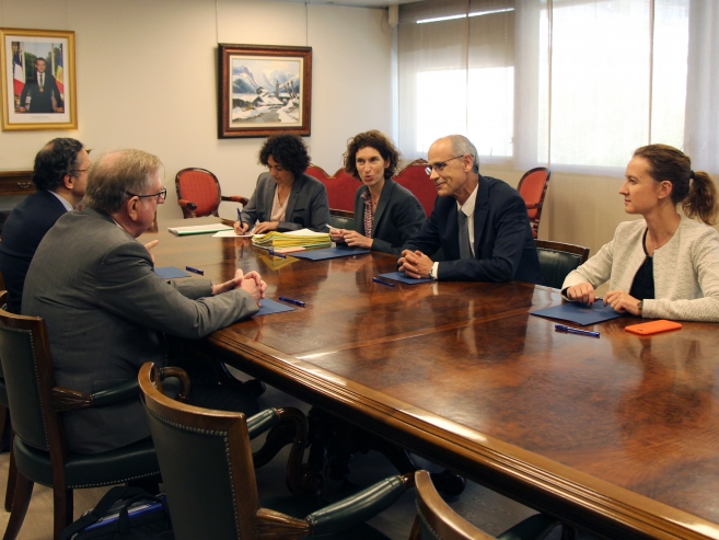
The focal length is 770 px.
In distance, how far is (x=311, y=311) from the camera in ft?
8.56

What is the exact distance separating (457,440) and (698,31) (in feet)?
16.6

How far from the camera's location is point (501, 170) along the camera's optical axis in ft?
24.2

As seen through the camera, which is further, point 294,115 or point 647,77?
point 294,115

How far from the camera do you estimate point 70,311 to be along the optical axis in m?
2.22

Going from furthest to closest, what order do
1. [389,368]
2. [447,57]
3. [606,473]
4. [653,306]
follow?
[447,57] → [653,306] → [389,368] → [606,473]

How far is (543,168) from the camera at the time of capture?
6.79 m

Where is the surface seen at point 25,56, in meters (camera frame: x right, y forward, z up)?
(-2.78, 6.38, 1.78)

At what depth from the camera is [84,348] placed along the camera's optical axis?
223 centimetres

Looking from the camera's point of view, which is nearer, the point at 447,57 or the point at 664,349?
the point at 664,349

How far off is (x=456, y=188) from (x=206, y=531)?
7.23 ft

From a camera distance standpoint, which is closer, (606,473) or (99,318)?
(606,473)

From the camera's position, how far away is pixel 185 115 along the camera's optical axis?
7.35m

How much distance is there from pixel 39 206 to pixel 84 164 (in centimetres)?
31

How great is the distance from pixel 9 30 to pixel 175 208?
212 cm

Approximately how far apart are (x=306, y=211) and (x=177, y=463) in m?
3.29

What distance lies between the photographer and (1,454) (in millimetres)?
3330

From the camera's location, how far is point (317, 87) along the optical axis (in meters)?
8.15

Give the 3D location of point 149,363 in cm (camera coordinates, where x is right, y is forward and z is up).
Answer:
(-48, 175, -21)

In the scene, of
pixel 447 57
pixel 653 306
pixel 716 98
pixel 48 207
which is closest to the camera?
pixel 653 306

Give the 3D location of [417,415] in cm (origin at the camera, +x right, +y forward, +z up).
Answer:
(12, 166, -31)

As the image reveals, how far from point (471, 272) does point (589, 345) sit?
924 millimetres

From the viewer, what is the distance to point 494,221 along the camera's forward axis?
10.8 feet
